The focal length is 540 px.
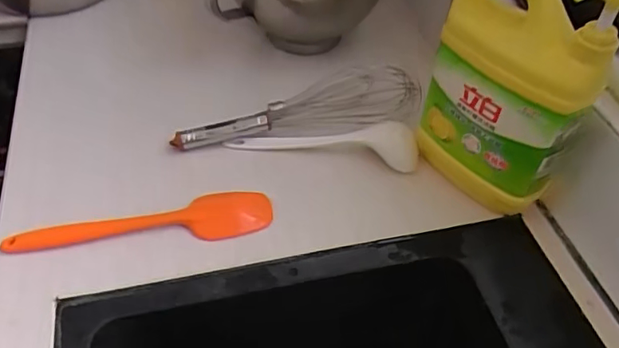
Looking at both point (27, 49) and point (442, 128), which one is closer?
point (442, 128)

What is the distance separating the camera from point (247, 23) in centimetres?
74.6

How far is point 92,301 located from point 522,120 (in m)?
0.430

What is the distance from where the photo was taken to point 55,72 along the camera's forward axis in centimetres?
85.9

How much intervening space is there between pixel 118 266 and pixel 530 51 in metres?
0.424

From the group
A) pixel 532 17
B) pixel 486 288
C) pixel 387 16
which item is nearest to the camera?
pixel 532 17

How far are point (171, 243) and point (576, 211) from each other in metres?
0.412

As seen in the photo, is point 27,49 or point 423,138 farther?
point 27,49

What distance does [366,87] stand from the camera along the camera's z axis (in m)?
0.684

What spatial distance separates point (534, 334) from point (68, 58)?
2.521 feet

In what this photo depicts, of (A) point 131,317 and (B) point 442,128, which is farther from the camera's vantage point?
(B) point 442,128

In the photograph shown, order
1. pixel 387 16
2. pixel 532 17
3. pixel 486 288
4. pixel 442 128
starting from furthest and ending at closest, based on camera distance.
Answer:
pixel 387 16 > pixel 442 128 > pixel 486 288 > pixel 532 17

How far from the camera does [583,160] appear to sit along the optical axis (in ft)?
1.733

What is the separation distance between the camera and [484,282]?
529mm

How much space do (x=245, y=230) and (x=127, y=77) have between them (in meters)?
0.446

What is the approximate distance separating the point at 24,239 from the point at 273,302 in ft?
0.834

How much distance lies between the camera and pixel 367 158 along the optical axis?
63.3cm

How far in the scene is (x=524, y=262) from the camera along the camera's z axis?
537 mm

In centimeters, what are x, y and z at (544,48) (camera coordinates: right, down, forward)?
(19.8, -10.6, 46.5)

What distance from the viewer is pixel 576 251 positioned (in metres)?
0.564

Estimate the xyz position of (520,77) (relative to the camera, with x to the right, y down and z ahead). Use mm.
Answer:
(185, -85, 482)

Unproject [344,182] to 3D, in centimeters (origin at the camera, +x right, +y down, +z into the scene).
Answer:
(4.1, 1.0, 62.8)

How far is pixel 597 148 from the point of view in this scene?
51.2 centimetres
